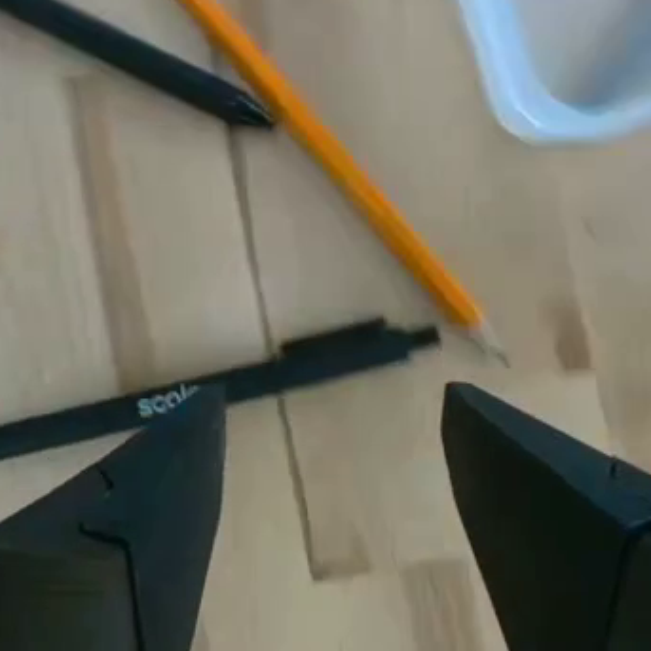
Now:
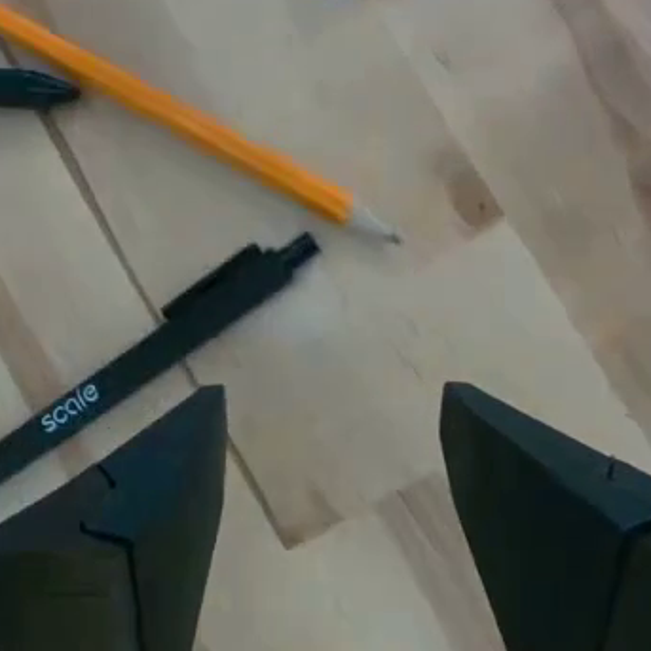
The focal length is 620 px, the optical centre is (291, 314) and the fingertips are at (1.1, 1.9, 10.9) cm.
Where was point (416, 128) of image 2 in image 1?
[547, 276]
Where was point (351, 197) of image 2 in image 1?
[479, 309]
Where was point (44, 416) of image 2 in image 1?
[141, 400]
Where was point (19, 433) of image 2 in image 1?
[108, 406]
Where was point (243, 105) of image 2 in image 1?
[411, 194]
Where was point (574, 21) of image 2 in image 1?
out of view
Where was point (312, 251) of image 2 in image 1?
[431, 341]
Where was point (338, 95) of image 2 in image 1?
[496, 221]
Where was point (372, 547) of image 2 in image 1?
[390, 603]
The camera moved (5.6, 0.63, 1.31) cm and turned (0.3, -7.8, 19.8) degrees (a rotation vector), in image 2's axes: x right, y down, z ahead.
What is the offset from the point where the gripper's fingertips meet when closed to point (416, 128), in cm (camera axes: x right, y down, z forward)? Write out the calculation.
Match in image 1: (547, 276)
Lens distortion: small
Without the rotation = (547, 276) rotated by (-0.3, 7.8, -19.8) degrees = (620, 172)
Disparity in x = 620 - 416 = 204 px
Pixels from centre = 620 - 291 = 329 px
Depth = (focal length * move right - pixels from centre * move ahead) / disparity = (620 * 5.6 - 329 * 1.31) / 204 = (3472 - 430.99) / 204 = 3041.01 / 204 = 14.9 cm
Right of the camera = (x - centre x) * depth / focal length = (416 - 291) * 14.9 / 620 = 3.0 cm
Down from the camera = (y - centre y) * depth / focal length = (128 - 314) * 14.9 / 620 = -4.5 cm
From the fingertips = (right, down, depth) - fingertips = (3.0, -4.5, 14.9) - (1.1, 1.9, 10.9) = (1.9, -6.4, 4.0) cm
Would closing now pinch that exact spot? no
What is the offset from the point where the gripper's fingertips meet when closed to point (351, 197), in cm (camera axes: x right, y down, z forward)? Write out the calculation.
Match in image 1: (479, 309)
Lens distortion: small
Without the rotation = (479, 309) rotated by (-0.3, 7.8, -19.8) degrees = (561, 230)
Disparity in x = 561 - 351 = 210 px
Pixels from centre = 561 - 291 = 270 px
Depth = (focal length * move right - pixels from centre * move ahead) / disparity = (620 * 5.6 - 270 * 1.31) / 210 = (3472 - 353.7) / 210 = 3118.3 / 210 = 14.8 cm
Right of the camera = (x - centre x) * depth / focal length = (351 - 291) * 14.8 / 620 = 1.4 cm
Down from the camera = (y - centre y) * depth / focal length = (197 - 314) * 14.8 / 620 = -2.8 cm
From the fingertips = (right, down, depth) - fingertips = (1.4, -2.8, 14.8) - (1.1, 1.9, 10.9) = (0.3, -4.7, 3.9) cm
Would closing now pinch that exact spot? no
